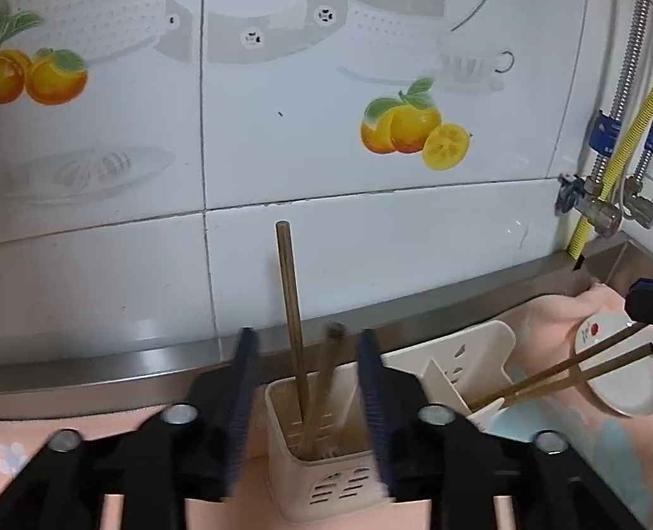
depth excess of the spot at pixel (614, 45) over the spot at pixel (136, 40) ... 13.2 centimetres
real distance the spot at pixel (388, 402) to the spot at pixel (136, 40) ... 19.0 centimetres
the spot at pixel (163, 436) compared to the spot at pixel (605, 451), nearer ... the spot at pixel (163, 436)
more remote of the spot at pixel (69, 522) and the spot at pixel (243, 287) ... the spot at pixel (243, 287)
